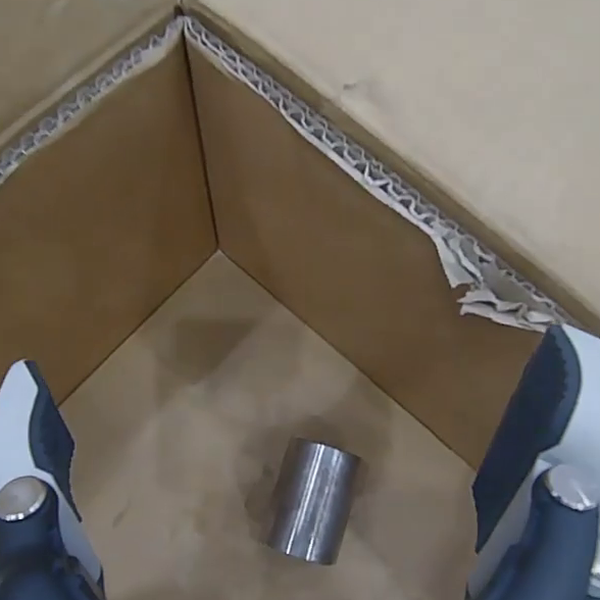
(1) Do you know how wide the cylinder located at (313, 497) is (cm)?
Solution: 3.5 centimeters
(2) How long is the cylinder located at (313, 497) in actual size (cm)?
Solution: It measures roughly 5.0 centimeters.
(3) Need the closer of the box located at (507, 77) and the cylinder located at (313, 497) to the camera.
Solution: That would be the box.
